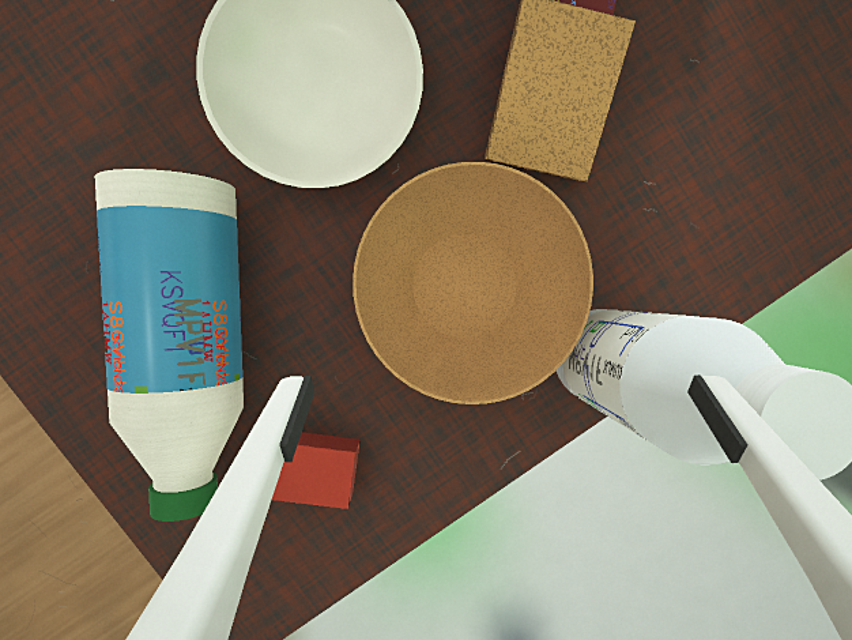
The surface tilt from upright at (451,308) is 90 degrees.
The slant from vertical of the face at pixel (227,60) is 45 degrees.
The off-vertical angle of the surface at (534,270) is 42 degrees.
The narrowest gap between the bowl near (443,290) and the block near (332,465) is 5 cm.
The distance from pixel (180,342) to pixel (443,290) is 13 cm.
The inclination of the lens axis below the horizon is 86 degrees.
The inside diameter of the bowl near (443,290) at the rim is 11 cm.
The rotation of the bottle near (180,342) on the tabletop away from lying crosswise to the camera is 89 degrees.
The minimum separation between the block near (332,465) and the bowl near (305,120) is 13 cm.
